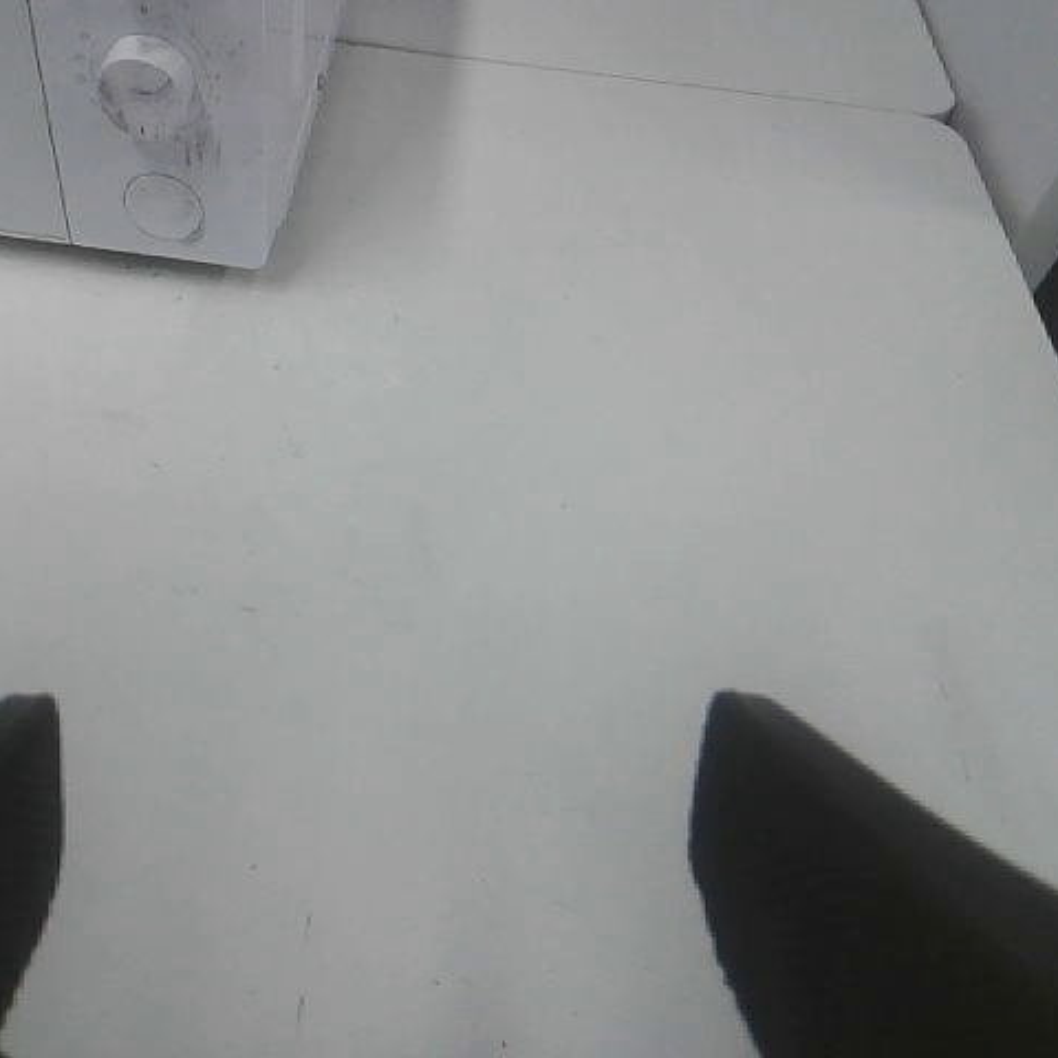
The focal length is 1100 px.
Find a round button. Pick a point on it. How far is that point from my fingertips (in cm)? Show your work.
Where the fingertips would meet: pixel (385, 773), depth ≈ 12.0 cm
Round button: pixel (166, 208), depth ≈ 49.6 cm
Ahead = object depth - fingertip depth = 49.6 - 12.0 = 37.6 cm
Right of the fingertips ≈ -9.8 cm
Down from the fingertips ≈ -15.6 cm
Total distance = sqrt(ahead^2 + right^2 + down^2) = sqrt(37.6^2 + (-9.8)^2 + (-15.6)^2) = 41.9 cm
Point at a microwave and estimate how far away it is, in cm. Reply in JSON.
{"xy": [135, 126], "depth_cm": 44.6}
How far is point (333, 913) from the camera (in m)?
0.351
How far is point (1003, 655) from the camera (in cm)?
43.1
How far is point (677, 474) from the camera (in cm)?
47.8
